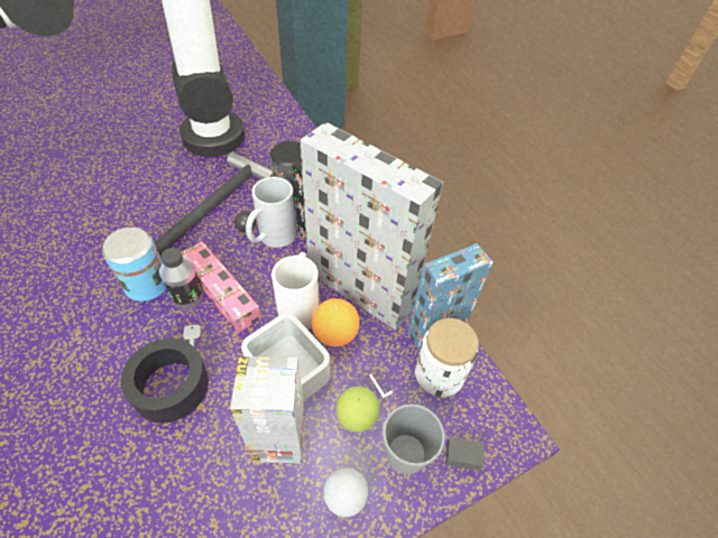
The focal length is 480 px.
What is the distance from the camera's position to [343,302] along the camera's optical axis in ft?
2.48

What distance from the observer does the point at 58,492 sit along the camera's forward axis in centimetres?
62.9

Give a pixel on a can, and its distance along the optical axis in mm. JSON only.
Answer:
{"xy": [135, 262], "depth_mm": 740}

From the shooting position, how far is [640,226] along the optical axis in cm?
207.7

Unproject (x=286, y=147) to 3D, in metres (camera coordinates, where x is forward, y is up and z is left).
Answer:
(0.911, 0.229, 0.136)

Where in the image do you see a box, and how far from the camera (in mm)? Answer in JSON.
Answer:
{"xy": [269, 408], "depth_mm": 516}

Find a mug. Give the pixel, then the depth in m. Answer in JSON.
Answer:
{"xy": [273, 214], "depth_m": 0.834}

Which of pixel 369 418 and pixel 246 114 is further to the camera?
pixel 246 114

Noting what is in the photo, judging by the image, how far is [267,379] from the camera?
21.12 inches

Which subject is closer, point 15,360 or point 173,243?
point 15,360

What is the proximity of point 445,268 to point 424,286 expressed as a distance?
4.4cm

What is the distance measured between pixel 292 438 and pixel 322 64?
1885 millimetres

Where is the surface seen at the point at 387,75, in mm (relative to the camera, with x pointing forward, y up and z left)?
(2741, 1097, -162)

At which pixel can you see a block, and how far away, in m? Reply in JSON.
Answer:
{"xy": [465, 453], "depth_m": 0.660}

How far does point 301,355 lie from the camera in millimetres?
762

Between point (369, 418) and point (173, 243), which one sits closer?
point (369, 418)

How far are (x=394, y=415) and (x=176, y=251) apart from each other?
1.338ft

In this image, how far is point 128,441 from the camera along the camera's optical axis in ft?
2.21

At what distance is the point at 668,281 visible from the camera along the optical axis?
1.90 metres

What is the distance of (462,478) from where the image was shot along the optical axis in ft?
2.17

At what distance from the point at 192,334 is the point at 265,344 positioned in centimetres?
12.5
